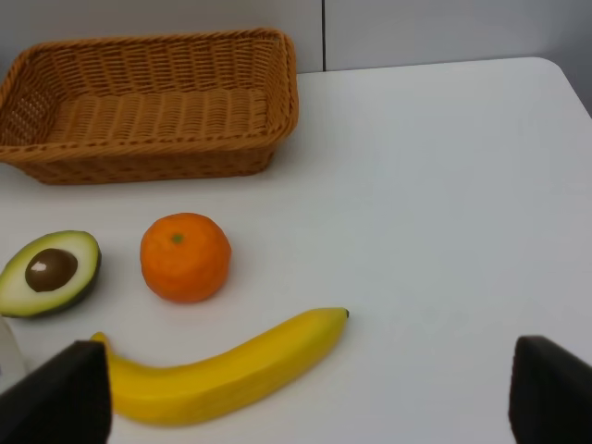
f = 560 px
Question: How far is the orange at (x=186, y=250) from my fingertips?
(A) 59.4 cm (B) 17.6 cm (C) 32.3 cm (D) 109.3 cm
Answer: C

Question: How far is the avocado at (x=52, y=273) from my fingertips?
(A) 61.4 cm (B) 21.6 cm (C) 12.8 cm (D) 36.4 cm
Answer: D

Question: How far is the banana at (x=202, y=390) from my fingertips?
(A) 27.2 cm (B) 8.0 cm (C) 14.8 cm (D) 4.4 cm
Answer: A

